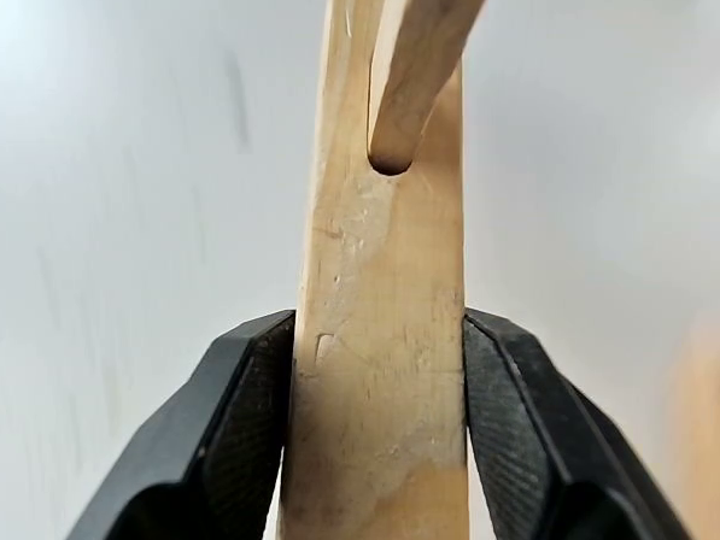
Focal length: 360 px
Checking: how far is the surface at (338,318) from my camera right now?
about 8.3 cm

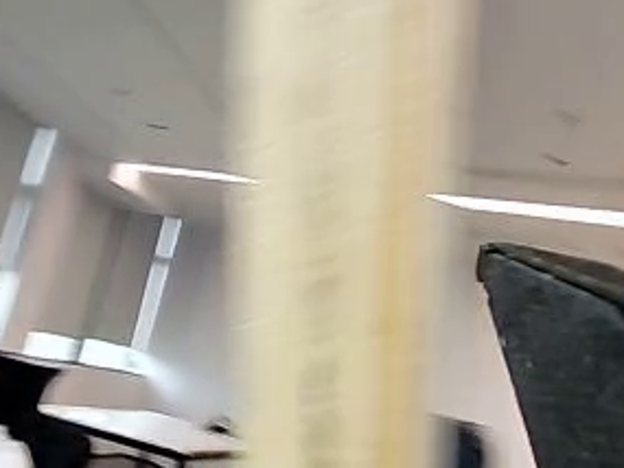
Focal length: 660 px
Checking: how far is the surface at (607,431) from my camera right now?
about 7.3 cm

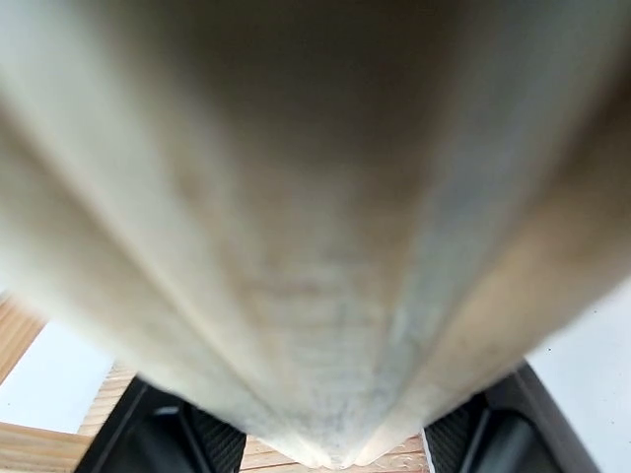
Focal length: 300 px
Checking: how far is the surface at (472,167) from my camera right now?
about 3.5 cm

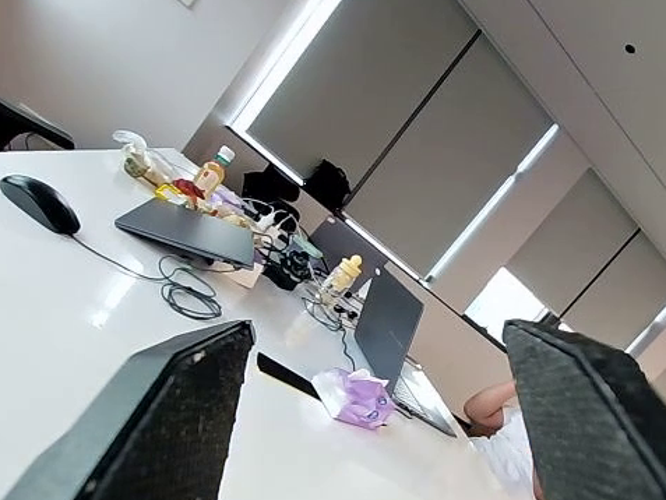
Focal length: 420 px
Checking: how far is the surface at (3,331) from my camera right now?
about 38.1 cm

